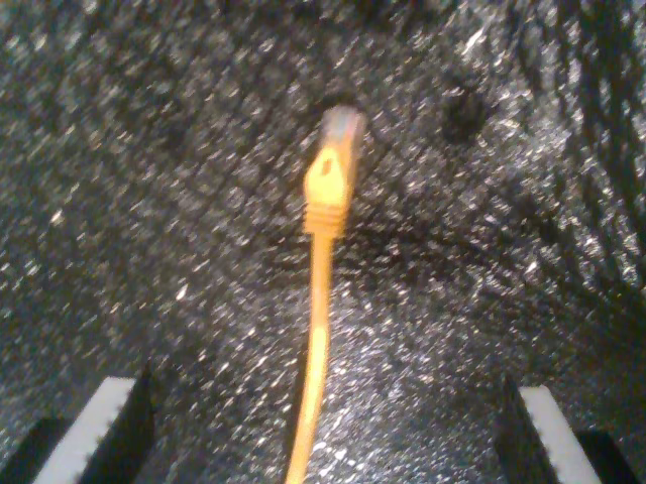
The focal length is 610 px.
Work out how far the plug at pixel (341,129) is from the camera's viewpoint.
0.175 m
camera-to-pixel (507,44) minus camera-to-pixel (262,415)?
-0.043 m
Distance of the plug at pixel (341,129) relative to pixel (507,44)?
0.052 m
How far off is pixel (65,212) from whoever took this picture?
0.190 m
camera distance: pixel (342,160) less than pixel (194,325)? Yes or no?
yes
